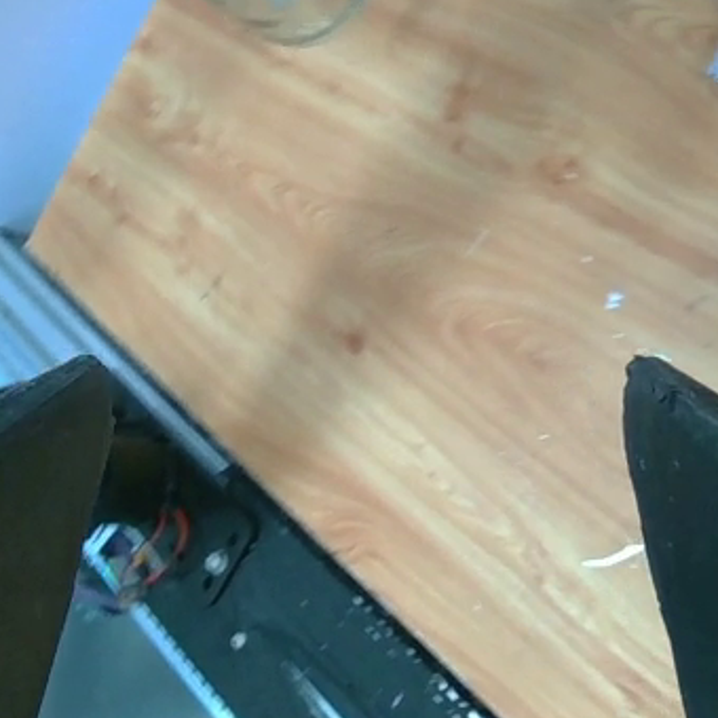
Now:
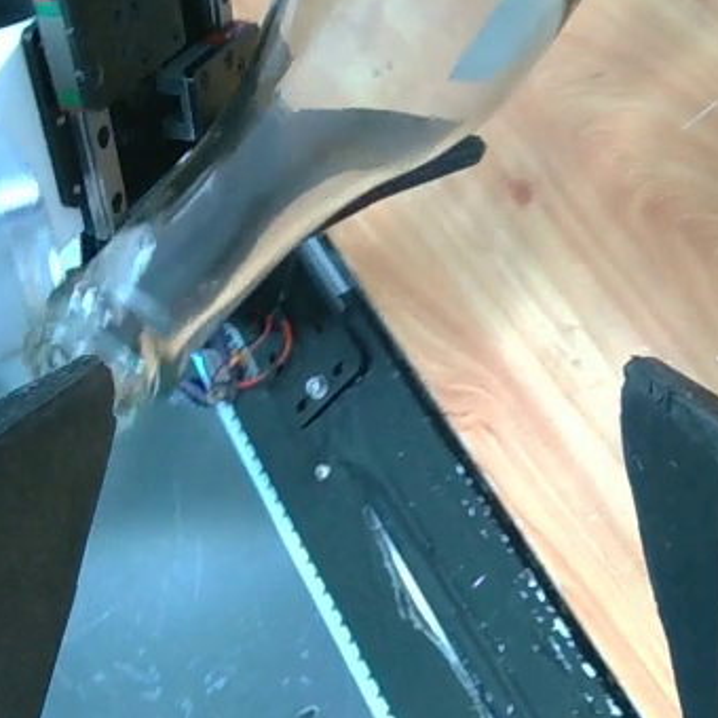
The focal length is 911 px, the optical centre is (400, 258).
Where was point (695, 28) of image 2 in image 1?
[456, 175]
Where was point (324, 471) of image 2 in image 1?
[240, 640]
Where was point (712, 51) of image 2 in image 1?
[473, 190]
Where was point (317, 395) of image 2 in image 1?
[219, 570]
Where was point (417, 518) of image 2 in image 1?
[331, 658]
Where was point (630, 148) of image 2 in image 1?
[431, 283]
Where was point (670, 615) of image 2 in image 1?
on the gripper
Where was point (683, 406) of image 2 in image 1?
on the gripper
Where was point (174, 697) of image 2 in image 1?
out of view
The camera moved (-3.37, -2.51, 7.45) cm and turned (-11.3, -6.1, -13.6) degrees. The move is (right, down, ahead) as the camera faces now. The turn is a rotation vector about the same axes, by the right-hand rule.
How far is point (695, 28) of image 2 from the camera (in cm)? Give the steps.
Match in image 1: (456, 175)
Lens distortion: small
Corrected for the turn = (456, 175) rotated by (11.3, 6.1, 13.6) degrees = (599, 16)
Shift in x = 599 - 695 = -96 px
Pixels from centre = 599 - 400 = 199 px
Depth = (focal length * move right - pixels from centre * move ahead) / shift = (911 * (-3.37) - 199 * 7.45) / (-96) = (-3070.07 - 1482.55) / (-96) = -4552.62 / (-96) = 47.4 cm
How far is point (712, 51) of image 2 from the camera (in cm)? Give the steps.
Match in image 1: (473, 190)
Lens distortion: small
Corrected for the turn = (473, 190) rotated by (11.3, 6.1, 13.6) degrees = (612, 35)
Shift in x = 612 - 712 = -100 px
Pixels from centre = 612 - 400 = 212 px
Depth = (focal length * move right - pixels from centre * move ahead) / shift = (911 * (-3.37) - 212 * 7.45) / (-100) = (-3070.07 - 1579.4) / (-100) = -4649.47 / (-100) = 46.5 cm
